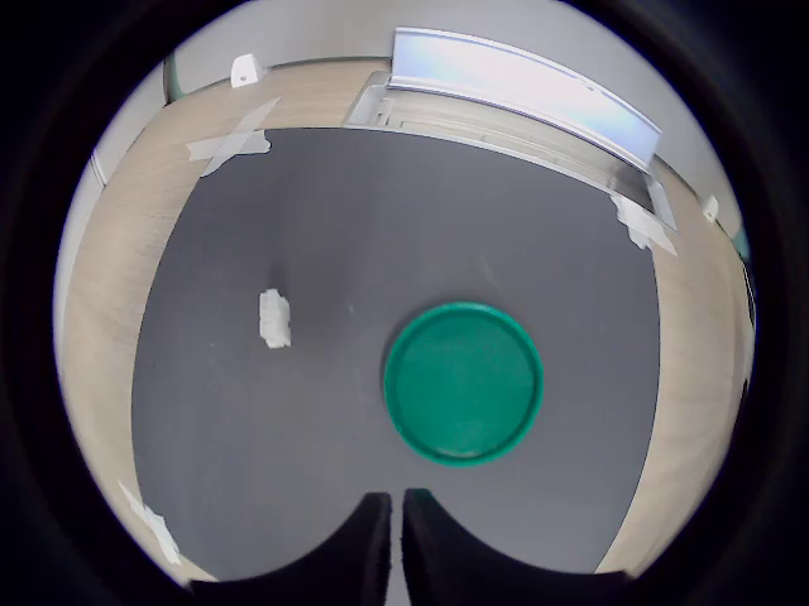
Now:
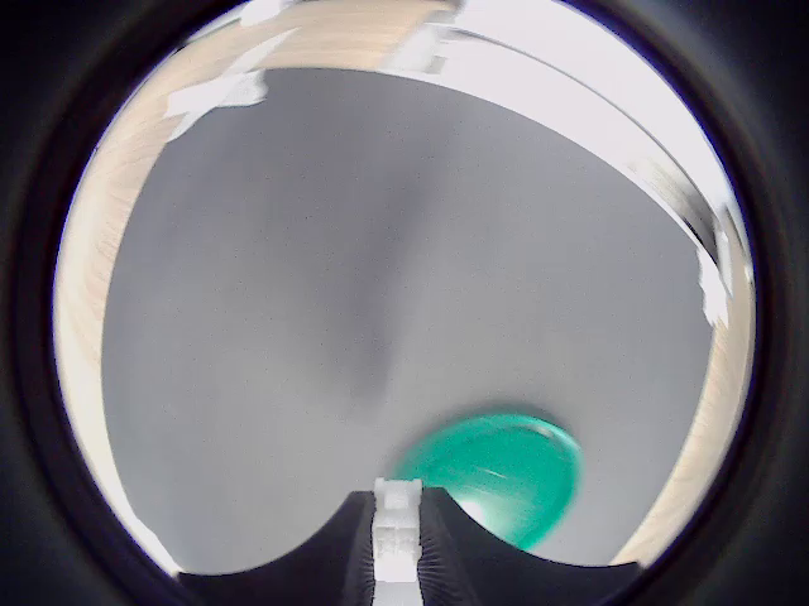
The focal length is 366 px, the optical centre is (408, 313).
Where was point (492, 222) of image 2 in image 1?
[419, 202]
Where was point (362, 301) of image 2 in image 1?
[346, 251]
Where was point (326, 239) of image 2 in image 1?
[323, 222]
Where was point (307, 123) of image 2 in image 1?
[304, 162]
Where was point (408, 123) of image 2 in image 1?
[365, 156]
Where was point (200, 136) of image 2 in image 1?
[229, 173]
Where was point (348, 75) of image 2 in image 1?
[325, 131]
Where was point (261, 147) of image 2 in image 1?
[276, 178]
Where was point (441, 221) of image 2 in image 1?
[388, 205]
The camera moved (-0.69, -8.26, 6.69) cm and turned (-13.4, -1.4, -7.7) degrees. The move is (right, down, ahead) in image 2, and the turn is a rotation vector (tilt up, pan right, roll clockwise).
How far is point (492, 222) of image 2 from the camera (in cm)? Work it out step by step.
Match in image 1: (419, 202)
Lens distortion: small
With the camera's turn undone = (419, 202) rotated by (13.4, 1.4, 7.7) degrees = (452, 103)
Disparity in y = 103 - 222 = -119 px
Pixels from centre = 103 - 313 = -210 px
Depth = (focal length * move down - pixels from centre * move ahead) / disparity = (366 * (-8.26) - (-210) * 6.69) / (-119) = (-3023.16 - (-1404.9)) / (-119) = -1618.26 / (-119) = 13.6 cm
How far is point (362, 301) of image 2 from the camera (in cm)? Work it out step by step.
Match in image 1: (346, 251)
Lens distortion: small
With the camera's turn undone = (346, 251) rotated by (13.4, 1.4, 7.7) degrees = (366, 150)
Disparity in y = 150 - 301 = -151 px
Pixels from centre = 150 - 313 = -163 px
Depth = (focal length * move down - pixels from centre * move ahead) / disparity = (366 * (-8.26) - (-163) * 6.69) / (-151) = (-3023.16 - (-1090.47)) / (-151) = -1932.69 / (-151) = 12.8 cm
